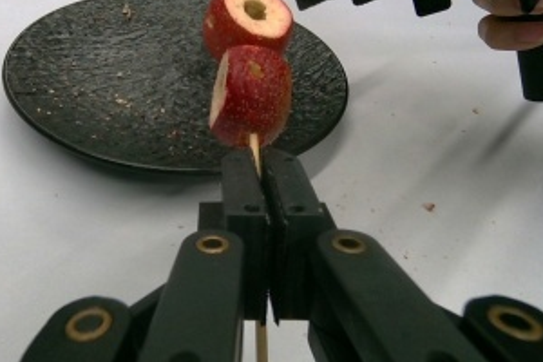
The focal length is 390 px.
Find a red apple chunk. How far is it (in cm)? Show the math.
Pixel: (252, 82)
Endpoints: (250, 46), (250, 133)
Span in the image = 133 − 46 = 87 px
True span ≈ 2.7 cm
Depth = focal length × true span ÷ span in the image = 390 × 2.7 ÷ 87 = 12.1 cm
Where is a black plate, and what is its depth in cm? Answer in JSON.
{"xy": [111, 67], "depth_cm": 25.3}
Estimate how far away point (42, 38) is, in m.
0.251
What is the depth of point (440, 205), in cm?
21.0
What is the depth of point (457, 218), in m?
0.204
